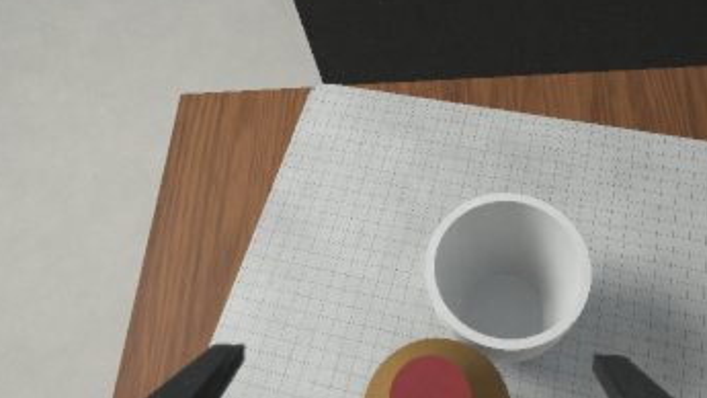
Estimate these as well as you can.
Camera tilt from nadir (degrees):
29
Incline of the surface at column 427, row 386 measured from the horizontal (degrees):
0
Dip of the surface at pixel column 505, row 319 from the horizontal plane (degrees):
0
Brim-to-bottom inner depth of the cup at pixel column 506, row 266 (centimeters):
8
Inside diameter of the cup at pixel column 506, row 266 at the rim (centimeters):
7
